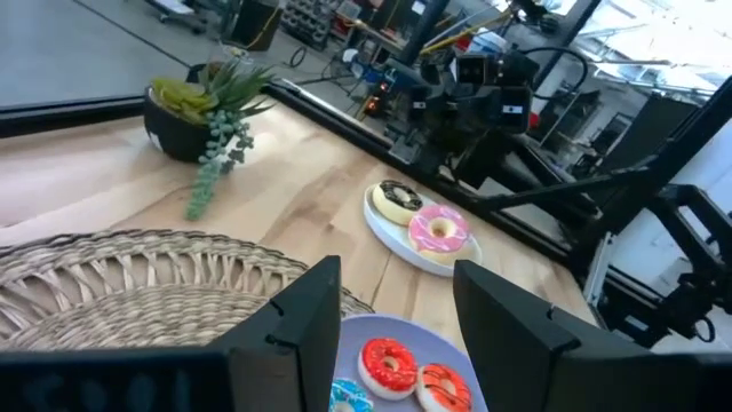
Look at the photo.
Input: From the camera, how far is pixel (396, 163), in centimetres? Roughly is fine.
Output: 66 centimetres
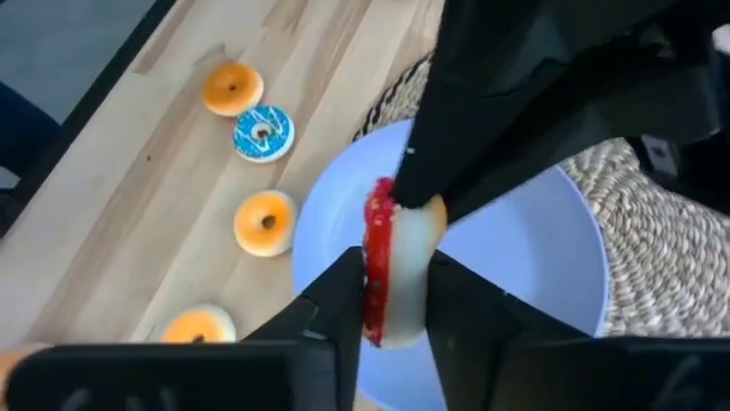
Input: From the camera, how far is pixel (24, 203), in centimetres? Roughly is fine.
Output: 30 centimetres
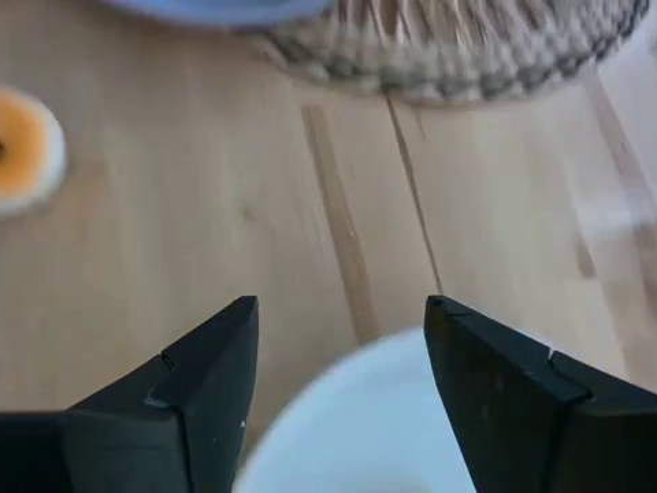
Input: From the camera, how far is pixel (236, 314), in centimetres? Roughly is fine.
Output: 9 centimetres
